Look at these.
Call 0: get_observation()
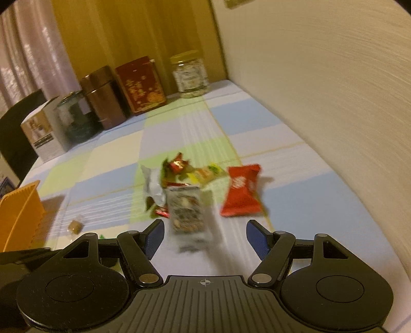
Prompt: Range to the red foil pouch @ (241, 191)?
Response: The red foil pouch @ (241, 191) is at a depth of 21.4 cm.

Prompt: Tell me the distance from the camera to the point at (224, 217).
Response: The picture puts the point at (224, 217) at a depth of 22.4 cm.

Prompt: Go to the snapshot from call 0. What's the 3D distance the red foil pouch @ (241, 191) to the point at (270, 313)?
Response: distance from the red foil pouch @ (241, 191) to the point at (270, 313) is roughly 17.7 cm

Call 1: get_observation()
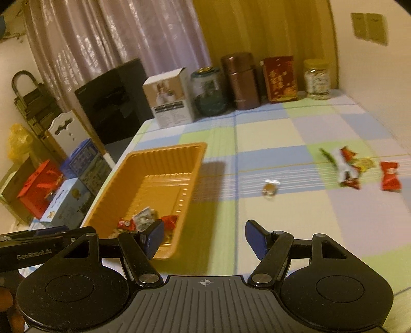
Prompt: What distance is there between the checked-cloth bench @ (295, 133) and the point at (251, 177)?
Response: The segment joining the checked-cloth bench @ (295, 133) and the point at (251, 177) has a length of 19.6 cm.

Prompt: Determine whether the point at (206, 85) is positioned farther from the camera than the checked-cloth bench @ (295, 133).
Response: Yes.

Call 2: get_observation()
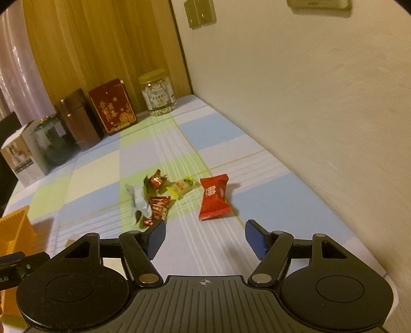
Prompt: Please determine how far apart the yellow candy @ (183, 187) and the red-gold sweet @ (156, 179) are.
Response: distance from the yellow candy @ (183, 187) to the red-gold sweet @ (156, 179) is roughly 5.2 cm

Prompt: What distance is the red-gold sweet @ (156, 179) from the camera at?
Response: The red-gold sweet @ (156, 179) sits 32.8 cm from the camera.

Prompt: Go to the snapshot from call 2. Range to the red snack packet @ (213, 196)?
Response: Relative to the camera, the red snack packet @ (213, 196) sits at a depth of 26.5 cm.

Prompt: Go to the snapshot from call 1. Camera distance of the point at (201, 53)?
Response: The depth of the point at (201, 53) is 128.8 cm.

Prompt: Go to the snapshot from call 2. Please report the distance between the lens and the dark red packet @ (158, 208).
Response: The scene depth at the dark red packet @ (158, 208) is 28.7 cm.

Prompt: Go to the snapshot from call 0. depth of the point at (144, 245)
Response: The camera is separated from the point at (144, 245) by 9.5 cm.

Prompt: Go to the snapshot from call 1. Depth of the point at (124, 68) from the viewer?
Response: The z-distance from the camera to the point at (124, 68) is 76.6 cm.

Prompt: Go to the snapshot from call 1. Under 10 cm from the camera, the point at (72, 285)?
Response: Yes.

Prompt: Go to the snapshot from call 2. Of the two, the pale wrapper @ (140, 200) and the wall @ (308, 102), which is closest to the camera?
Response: Weighing the pale wrapper @ (140, 200) against the wall @ (308, 102) for camera distance, the nearer is the wall.

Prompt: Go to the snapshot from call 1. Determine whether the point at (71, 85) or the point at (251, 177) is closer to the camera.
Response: Looking at the point at (71, 85) and the point at (251, 177), what sits nearer the lens is the point at (251, 177).

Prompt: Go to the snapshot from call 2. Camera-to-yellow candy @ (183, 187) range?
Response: The yellow candy @ (183, 187) sits 31.3 cm from the camera.

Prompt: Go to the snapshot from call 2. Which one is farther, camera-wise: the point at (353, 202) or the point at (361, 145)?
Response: Of the point at (353, 202) and the point at (361, 145), the one with the larger depth is the point at (353, 202).

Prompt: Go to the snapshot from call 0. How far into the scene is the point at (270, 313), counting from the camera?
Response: The estimated depth of the point at (270, 313) from the camera is 4.1 cm.

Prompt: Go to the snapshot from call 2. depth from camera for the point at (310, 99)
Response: The picture puts the point at (310, 99) at a depth of 20.0 cm.

